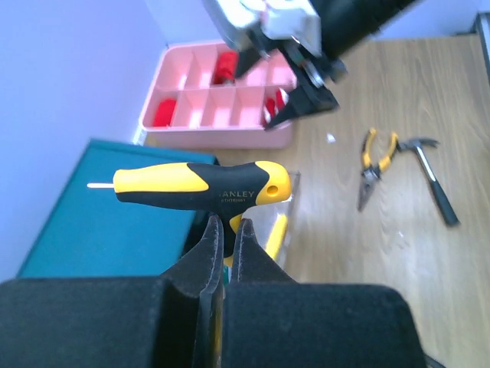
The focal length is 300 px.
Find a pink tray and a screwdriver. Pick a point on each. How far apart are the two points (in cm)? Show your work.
Pink tray: at (215, 116), depth ≈ 66.3 cm
Screwdriver: at (223, 191), depth ≈ 12.7 cm
Gap across the image ≈ 16.9 cm
Depth gap = 66.3 − 12.7 = 53.6 cm
Total distance = √(gap across the image² + depth gap²) = √(16.9² + 53.6²) = 56.2 cm
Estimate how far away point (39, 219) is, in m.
0.476
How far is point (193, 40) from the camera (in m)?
0.812
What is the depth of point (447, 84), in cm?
58.8
